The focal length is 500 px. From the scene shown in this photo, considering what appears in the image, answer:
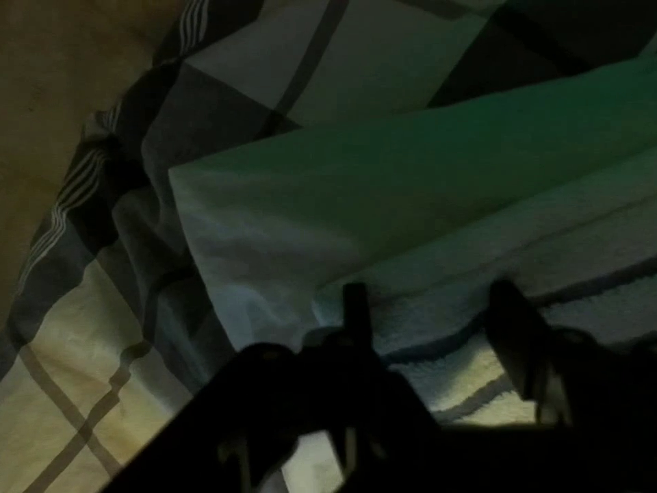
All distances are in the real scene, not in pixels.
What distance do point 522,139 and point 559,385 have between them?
0.319ft

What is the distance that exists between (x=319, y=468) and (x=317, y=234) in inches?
3.47

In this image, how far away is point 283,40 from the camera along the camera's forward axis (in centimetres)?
26.7

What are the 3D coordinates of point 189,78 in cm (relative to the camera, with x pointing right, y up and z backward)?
(-8.0, 9.6, -29.0)

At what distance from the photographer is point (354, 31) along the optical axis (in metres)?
0.248

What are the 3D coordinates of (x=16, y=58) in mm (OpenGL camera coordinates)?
(-504, 304, -826)

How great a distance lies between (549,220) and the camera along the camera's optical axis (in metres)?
0.156

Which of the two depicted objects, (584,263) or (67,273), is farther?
(67,273)

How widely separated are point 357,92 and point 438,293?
12.5cm

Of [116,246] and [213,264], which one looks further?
[116,246]

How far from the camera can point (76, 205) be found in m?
0.365

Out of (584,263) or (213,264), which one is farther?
(213,264)

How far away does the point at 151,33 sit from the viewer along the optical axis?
82.7cm

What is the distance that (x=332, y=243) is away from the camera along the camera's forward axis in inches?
6.75

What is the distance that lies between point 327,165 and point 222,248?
0.162 feet

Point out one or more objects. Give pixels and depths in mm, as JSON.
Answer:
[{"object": "striped cloth", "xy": [638, 274], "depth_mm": 157}]

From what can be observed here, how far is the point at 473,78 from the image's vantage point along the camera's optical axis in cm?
21.6

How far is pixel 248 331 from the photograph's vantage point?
0.616 ft
